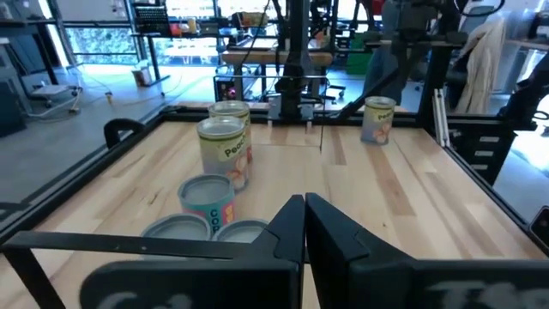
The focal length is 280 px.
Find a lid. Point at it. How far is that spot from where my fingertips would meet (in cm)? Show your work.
Where the fingertips would meet: at (303, 206), depth ≈ 11.0 cm
Lid: at (208, 187), depth ≈ 33.9 cm
Forward = object depth - fingertip depth = 33.9 - 11.0 = 22.9 cm
Right of the fingertips ≈ -9.3 cm
Down from the fingertips ≈ 1.8 cm
Distance = sqrt(forward^2 + right^2 + down^2) = sqrt(22.9^2 + (-9.3)^2 + 1.8^2) = 24.8 cm
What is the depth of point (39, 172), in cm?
202.9
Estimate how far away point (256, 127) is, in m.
0.750
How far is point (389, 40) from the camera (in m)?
0.541
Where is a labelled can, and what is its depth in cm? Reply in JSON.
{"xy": [235, 108], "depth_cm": 45.4}
